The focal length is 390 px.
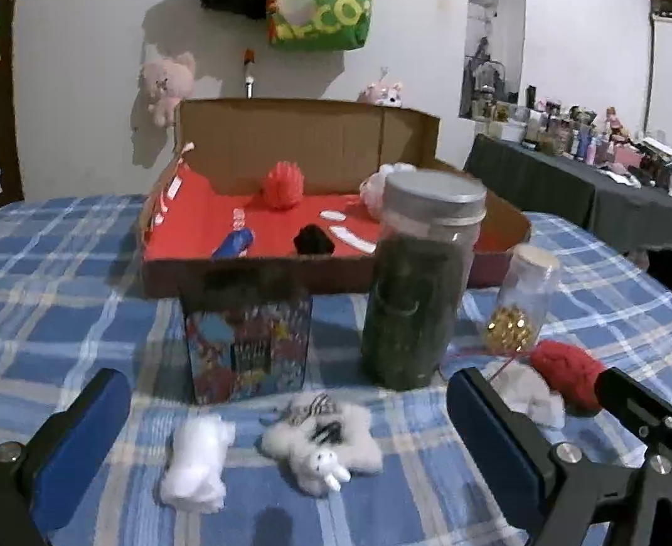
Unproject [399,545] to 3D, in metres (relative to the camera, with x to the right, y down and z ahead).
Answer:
(0.033, 0.123, 0.142)

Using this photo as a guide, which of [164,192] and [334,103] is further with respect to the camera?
[334,103]

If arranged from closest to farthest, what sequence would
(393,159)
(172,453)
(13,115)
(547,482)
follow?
(547,482)
(172,453)
(393,159)
(13,115)

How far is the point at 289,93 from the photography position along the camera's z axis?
1.232 meters

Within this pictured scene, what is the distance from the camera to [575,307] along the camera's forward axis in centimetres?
34.3

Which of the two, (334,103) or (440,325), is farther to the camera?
(334,103)

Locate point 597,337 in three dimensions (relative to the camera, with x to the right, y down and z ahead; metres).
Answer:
(0.248, 0.061, 0.297)

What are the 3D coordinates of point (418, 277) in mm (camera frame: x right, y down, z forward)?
(44, 3, 199)

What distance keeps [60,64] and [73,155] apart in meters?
0.365

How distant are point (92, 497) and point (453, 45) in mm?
1581

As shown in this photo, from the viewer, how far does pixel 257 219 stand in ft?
1.470

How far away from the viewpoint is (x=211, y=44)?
3.567 ft

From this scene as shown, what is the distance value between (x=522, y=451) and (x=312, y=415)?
5.54 inches

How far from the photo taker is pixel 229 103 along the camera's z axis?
45.5cm

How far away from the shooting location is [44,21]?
866 millimetres

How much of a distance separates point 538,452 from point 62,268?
1.284 feet

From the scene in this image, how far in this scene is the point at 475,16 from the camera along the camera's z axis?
1.190 m

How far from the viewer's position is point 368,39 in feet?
3.878

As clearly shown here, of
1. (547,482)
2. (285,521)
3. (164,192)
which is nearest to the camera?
(547,482)

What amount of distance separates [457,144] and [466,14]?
21.19 inches

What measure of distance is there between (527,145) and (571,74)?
1.893 feet

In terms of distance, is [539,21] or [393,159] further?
[539,21]

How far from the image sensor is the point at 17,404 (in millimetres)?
163
